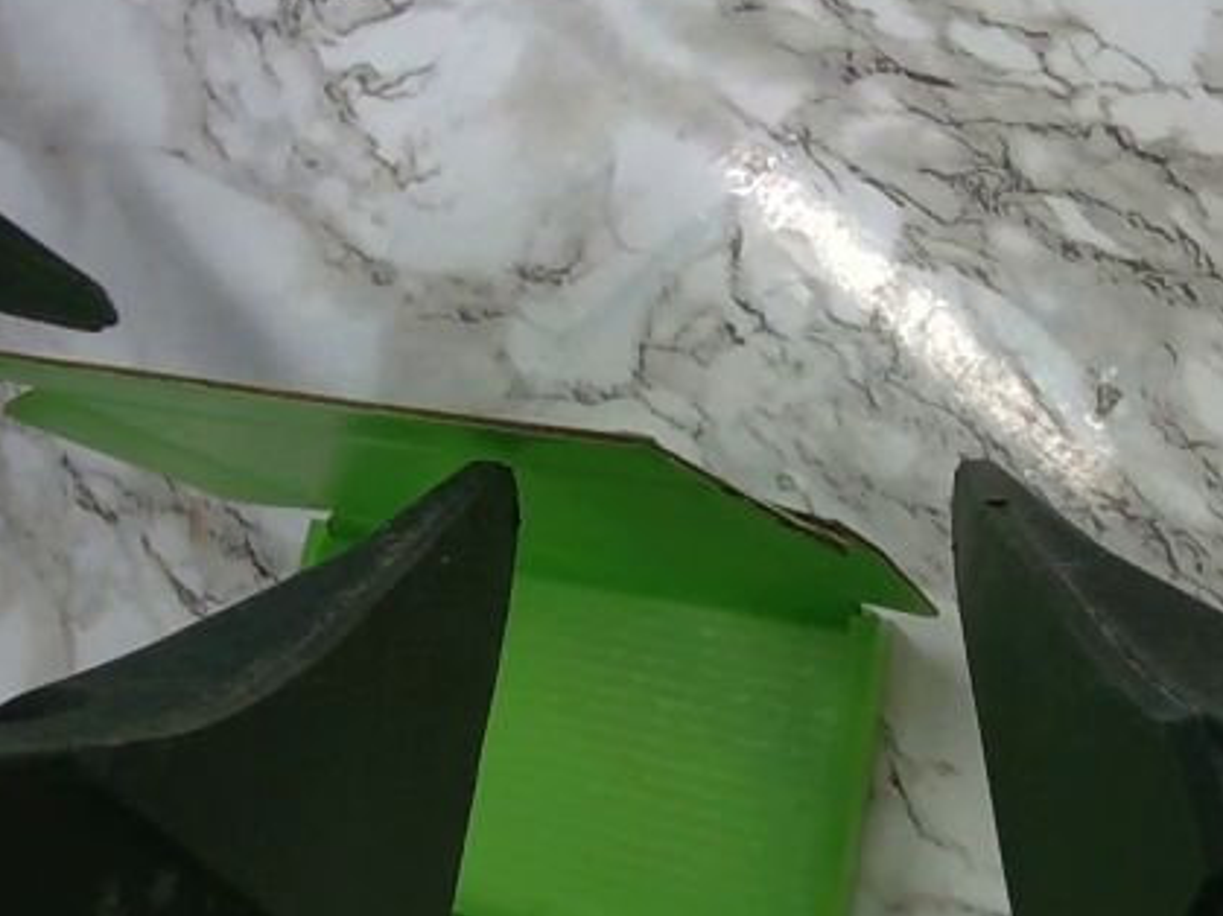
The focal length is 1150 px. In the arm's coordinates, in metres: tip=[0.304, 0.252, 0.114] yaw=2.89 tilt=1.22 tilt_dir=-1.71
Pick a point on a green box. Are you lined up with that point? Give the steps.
Green box: pixel (661, 859)
Where the gripper would land if lowered vertically: (846, 557)
Offset right in the image ≈ -0.050 m
Offset up in the image ≈ -0.054 m
Image right, in the arm's axes = (cos(yaw), sin(yaw)) = (cos(2.89), sin(2.89)) = (-0.969, 0.249)
Image up, in the arm's axes = (-sin(yaw), cos(yaw)) = (-0.249, -0.969)
Move = offset right · image right + offset up · image up = -0.050 · (-0.969, 0.249) + (-0.054) · (-0.249, -0.969) = (0.062, 0.040) m
Target = tip + move = (0.304, 0.252) + (0.062, 0.040) = (0.366, 0.292) m
Distance to move = √(0.062² + 0.040²) = 0.074 m
Lined up (within 0.02 m)? 0.074 ≥ 0.02, so no
